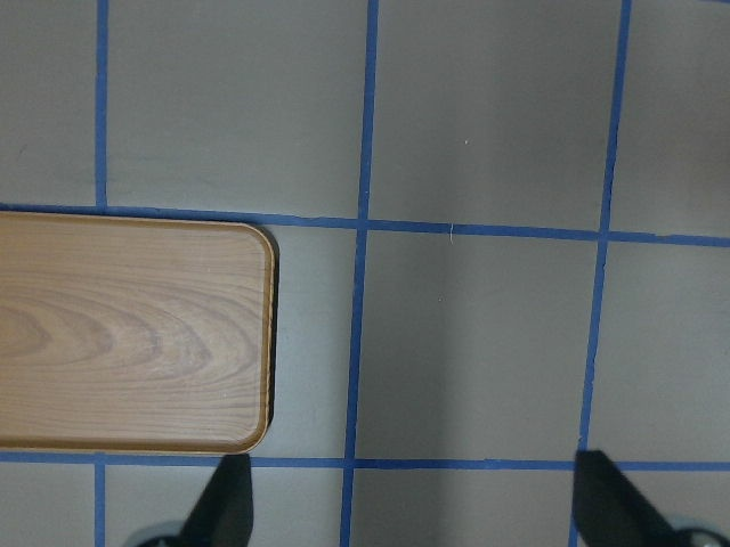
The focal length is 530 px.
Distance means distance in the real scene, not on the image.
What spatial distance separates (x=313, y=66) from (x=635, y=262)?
373 millimetres

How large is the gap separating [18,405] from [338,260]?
33.3cm

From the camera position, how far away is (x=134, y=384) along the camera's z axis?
19.93 inches

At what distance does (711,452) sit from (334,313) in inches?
16.97

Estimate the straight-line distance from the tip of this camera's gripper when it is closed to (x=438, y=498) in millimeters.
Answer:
425

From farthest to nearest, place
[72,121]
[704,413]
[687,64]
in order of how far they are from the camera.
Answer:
[704,413] > [687,64] > [72,121]

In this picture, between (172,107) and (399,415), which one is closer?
(172,107)

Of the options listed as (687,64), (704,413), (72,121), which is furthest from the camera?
(704,413)

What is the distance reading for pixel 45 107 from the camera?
47.7 centimetres

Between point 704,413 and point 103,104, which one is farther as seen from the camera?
point 704,413

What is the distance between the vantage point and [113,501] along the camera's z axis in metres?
0.518

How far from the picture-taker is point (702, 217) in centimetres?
53.5

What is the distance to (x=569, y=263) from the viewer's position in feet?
1.736

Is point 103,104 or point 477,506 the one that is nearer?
point 103,104

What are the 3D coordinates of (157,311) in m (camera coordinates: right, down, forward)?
(-0.201, 0.037, 0.501)

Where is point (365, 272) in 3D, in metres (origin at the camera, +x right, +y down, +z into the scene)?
(-0.004, 0.000, 0.514)

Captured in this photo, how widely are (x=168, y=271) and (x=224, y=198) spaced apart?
8.7 centimetres

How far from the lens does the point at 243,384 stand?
51.4 centimetres

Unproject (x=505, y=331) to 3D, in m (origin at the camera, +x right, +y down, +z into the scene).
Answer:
(0.137, 0.059, 0.531)

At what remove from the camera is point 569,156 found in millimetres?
518

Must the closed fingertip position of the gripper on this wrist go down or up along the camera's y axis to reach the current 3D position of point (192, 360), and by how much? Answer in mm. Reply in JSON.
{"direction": "down", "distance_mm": 27}

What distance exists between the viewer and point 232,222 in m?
0.498

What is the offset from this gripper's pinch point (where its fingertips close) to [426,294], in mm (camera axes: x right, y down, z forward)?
(43, -37, 361)

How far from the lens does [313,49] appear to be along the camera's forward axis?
49.0 cm

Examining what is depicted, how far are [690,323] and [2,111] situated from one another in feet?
2.287

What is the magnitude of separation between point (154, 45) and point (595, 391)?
546mm

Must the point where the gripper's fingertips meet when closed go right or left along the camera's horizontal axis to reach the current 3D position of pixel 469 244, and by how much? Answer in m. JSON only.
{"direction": "right", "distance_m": 0.086}
